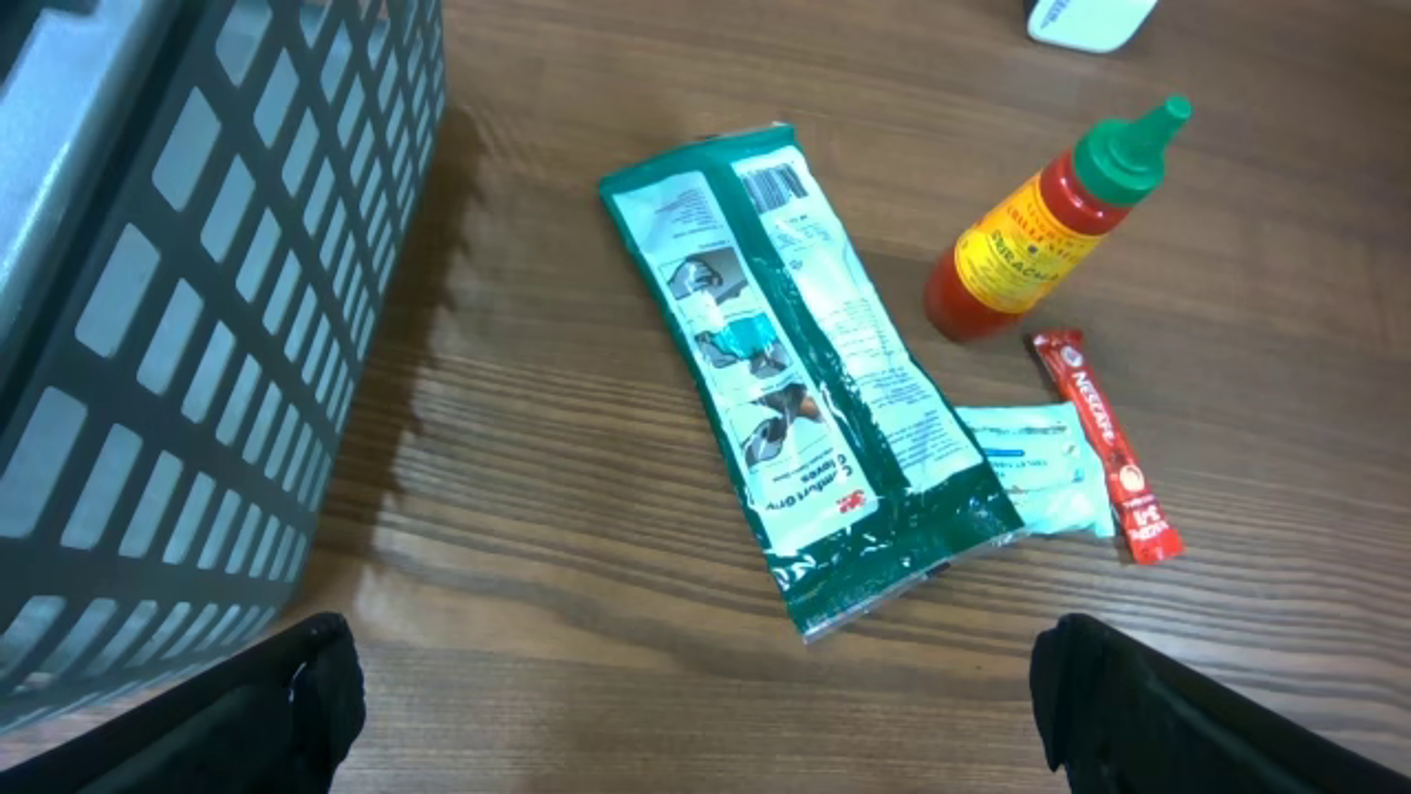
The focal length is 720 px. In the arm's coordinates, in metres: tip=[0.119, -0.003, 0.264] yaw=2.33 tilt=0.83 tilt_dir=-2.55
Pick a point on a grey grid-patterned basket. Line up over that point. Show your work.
Grey grid-patterned basket: at (188, 338)
Where the gripper would land: (606, 663)
Gap right in the image ≈ -0.124 m
Gap up in the image ≈ 0.079 m
Image right, in the arm's axes = (cos(yaw), sin(yaw)) = (cos(2.33), sin(2.33)) = (-0.688, 0.725)
Image up, in the arm's axes = (-sin(yaw), cos(yaw)) = (-0.725, -0.688)
Move = gap right * image right + gap up * image up = -0.124 * (-0.688, 0.725) + 0.079 * (-0.725, -0.688) = (0.028, -0.144) m
Target = tip + move = (0.119, -0.003) + (0.028, -0.144) = (0.147, -0.147) m
Distance to move = sqrt(0.028^2 + (-0.144)^2) = 0.147 m
Lined up before the move (within 0.02 m)? 0.147 >= 0.02, so no
